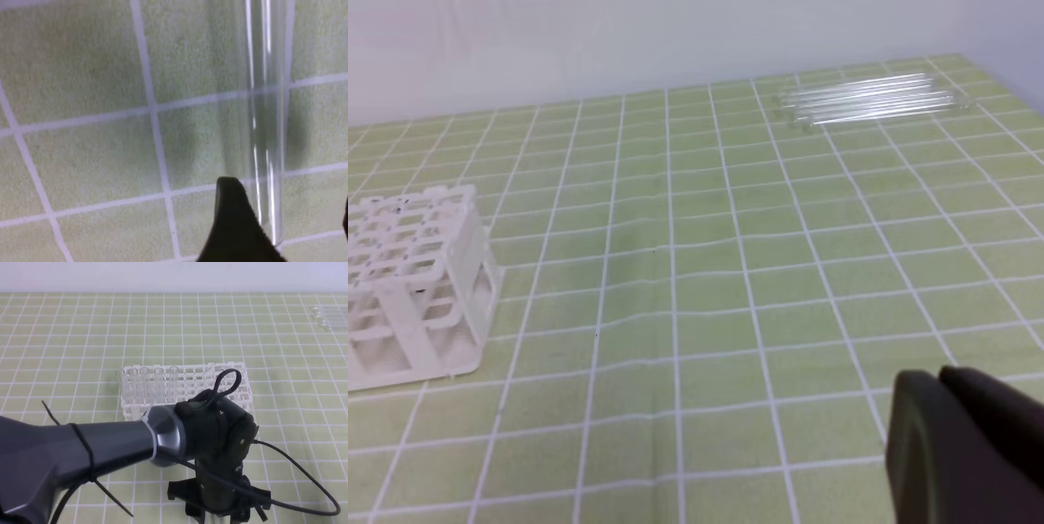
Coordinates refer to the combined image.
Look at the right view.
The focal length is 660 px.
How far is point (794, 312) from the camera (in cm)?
39.2
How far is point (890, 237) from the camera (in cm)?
44.6
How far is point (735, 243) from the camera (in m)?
0.46
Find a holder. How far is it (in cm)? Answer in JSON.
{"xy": [413, 284], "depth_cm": 34.5}
